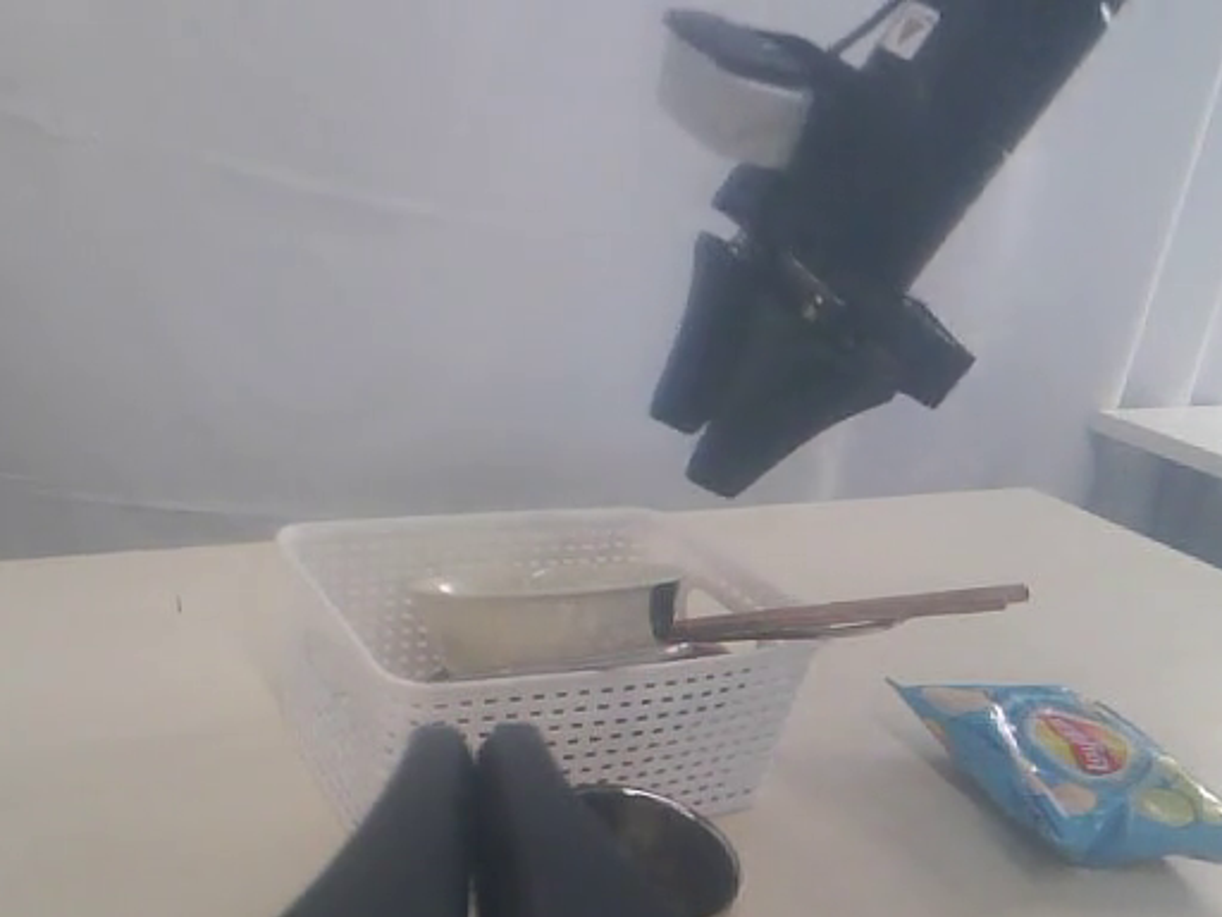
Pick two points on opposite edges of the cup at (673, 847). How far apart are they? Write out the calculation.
True size ≈ 5.4 cm
Opposite edges: (612, 786), (731, 904)
Apparent size = √((731 − 612)² + (904 − 786)²) = 168 px
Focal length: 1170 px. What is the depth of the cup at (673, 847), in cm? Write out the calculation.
Distance = focal length × true size / apparent size = 1170 × 5.4 / 168 = 37.6 cm
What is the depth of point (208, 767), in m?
0.515
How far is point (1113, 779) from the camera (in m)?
0.558
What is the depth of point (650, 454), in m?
1.082
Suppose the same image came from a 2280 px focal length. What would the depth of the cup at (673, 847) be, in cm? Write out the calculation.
Distance = focal length × true size / apparent size = 2280 × 5.4 / 168 = 73.3 cm
